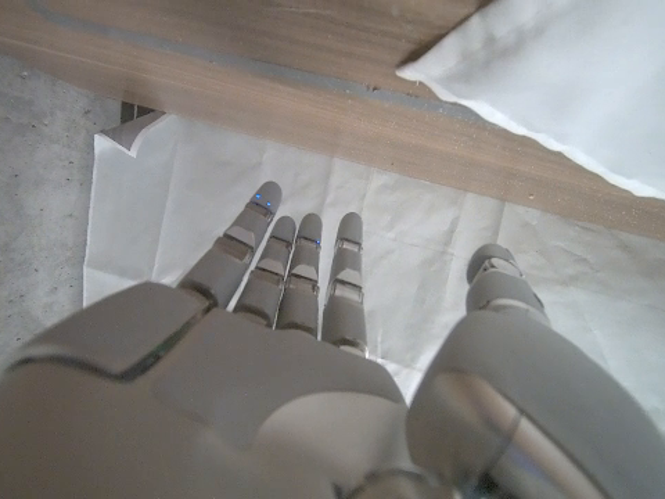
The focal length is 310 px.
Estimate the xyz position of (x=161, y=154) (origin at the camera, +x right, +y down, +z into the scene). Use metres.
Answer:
(-0.270, -0.137, 0.477)

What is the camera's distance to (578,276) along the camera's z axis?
41.9 centimetres

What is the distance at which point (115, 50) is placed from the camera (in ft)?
0.79

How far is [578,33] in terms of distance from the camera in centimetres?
9.7

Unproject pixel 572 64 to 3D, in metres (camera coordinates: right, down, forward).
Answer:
(0.082, -0.058, 0.111)

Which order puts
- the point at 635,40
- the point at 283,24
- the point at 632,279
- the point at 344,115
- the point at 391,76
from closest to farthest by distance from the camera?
the point at 635,40 < the point at 283,24 < the point at 391,76 < the point at 344,115 < the point at 632,279

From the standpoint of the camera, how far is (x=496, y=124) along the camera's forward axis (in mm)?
184

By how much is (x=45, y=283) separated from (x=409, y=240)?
0.58 metres

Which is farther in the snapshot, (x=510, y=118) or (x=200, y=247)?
(x=200, y=247)

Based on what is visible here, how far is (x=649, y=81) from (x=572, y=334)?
0.40 meters

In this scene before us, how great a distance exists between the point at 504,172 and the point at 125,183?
0.52 metres

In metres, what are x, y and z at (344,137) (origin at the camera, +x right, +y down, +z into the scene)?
(0.011, -0.105, 0.318)

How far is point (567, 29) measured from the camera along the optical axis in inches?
3.79

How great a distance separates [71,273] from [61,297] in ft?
0.13

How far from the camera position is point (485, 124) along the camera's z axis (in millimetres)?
193

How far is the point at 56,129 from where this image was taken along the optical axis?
44.1cm

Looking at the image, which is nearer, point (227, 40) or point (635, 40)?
point (635, 40)

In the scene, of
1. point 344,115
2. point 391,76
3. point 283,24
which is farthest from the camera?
point 344,115

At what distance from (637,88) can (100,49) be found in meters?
0.34

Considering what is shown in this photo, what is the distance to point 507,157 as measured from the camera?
0.808 ft

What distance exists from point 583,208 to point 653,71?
0.954 ft

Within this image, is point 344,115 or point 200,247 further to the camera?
point 200,247

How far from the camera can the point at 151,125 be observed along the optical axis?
45.1 centimetres
